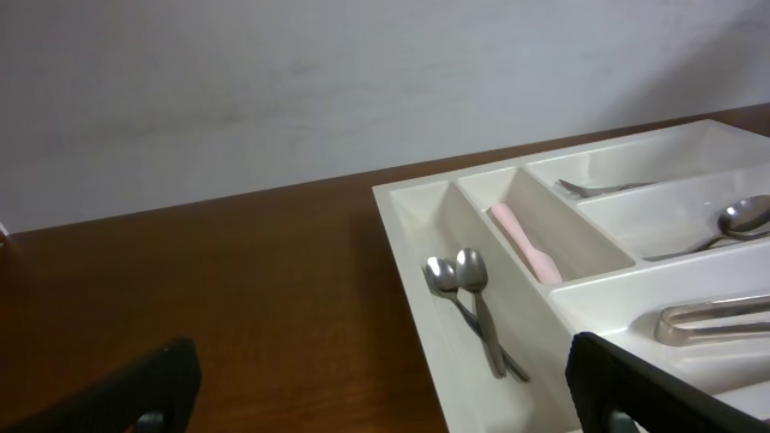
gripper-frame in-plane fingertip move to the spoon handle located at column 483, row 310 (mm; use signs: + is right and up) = 82, -142
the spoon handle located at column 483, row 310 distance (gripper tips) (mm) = 250
